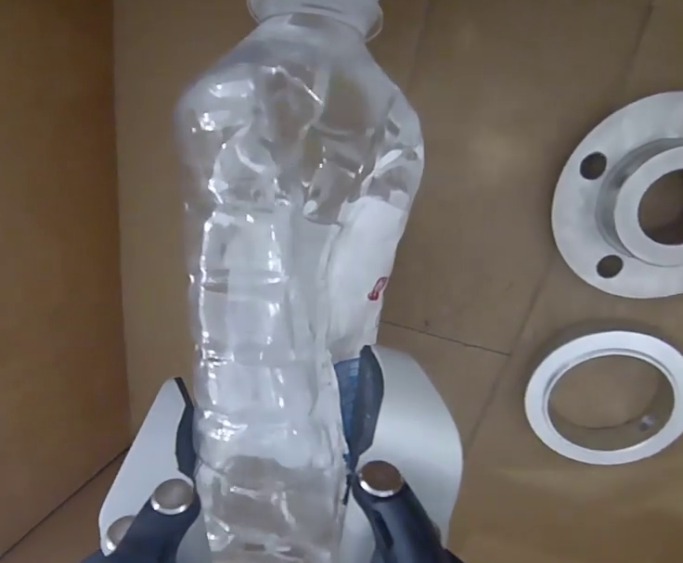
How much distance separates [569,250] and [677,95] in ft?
0.158

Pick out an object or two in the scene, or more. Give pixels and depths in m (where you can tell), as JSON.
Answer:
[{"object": "crumpled clear plastic bottle", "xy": [290, 243]}, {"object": "flat metal ring", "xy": [611, 403]}, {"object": "metal flange", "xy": [665, 191], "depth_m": 0.141}]

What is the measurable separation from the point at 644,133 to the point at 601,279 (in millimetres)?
43

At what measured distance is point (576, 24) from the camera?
0.137 m

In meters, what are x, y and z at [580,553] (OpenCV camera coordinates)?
(0.102, 0.116, 0.180)

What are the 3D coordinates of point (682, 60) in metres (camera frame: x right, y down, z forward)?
(0.091, -0.058, 0.132)

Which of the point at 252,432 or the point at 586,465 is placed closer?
the point at 252,432

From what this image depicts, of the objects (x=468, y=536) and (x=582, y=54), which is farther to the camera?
(x=468, y=536)

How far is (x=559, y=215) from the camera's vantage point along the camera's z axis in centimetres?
14.8

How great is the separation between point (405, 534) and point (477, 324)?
0.109 meters

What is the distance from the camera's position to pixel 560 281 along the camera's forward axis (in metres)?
0.156

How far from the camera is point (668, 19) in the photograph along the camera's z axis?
5.15 inches

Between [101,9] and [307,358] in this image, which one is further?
[101,9]

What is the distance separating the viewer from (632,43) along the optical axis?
0.135 meters

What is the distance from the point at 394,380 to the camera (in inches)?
3.89

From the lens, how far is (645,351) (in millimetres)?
151

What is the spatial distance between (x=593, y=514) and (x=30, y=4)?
0.270 meters

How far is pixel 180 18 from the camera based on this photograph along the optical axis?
0.553ft
